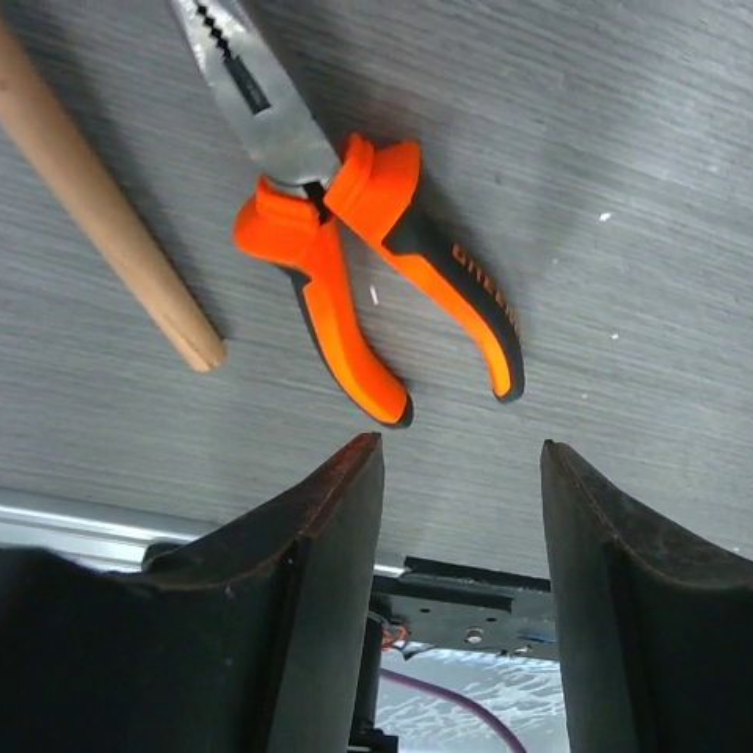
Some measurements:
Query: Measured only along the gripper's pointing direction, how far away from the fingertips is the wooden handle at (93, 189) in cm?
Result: 4.4
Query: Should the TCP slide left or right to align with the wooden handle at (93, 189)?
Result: left
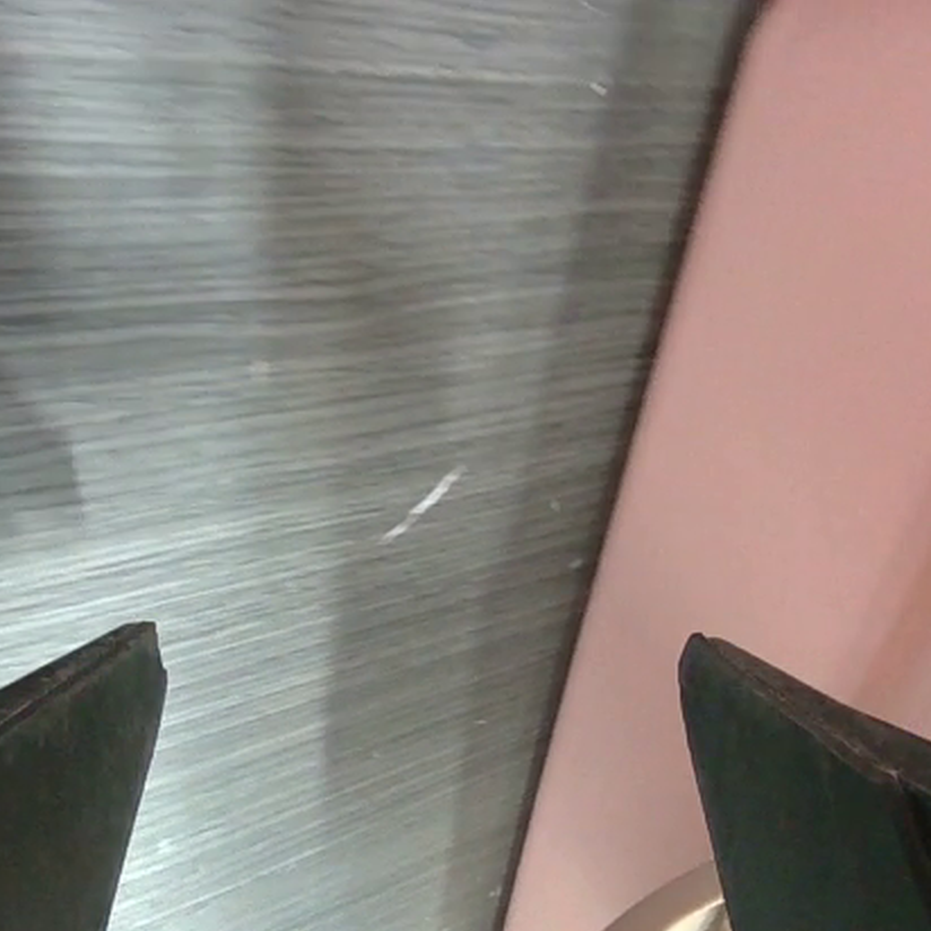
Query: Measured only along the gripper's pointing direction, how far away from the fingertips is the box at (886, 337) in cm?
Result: 4.8
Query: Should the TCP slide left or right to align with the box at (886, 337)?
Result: right
